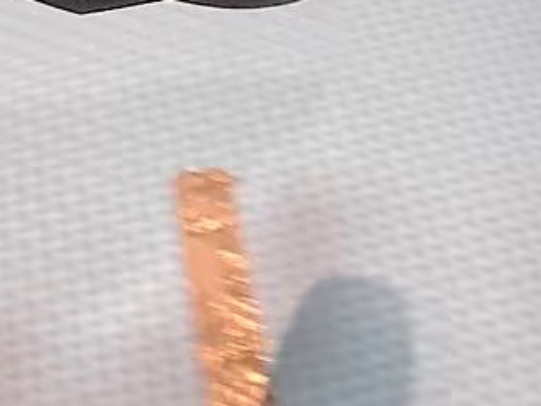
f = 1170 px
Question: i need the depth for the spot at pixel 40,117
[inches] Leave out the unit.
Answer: 9.9

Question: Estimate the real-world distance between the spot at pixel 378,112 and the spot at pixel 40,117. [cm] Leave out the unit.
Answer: 7.3

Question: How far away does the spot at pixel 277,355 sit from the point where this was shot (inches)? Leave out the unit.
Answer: 8.2

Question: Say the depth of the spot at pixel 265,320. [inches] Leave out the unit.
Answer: 8.4

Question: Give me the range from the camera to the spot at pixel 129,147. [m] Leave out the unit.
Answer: 0.243

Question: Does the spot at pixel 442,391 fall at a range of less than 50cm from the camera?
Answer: yep

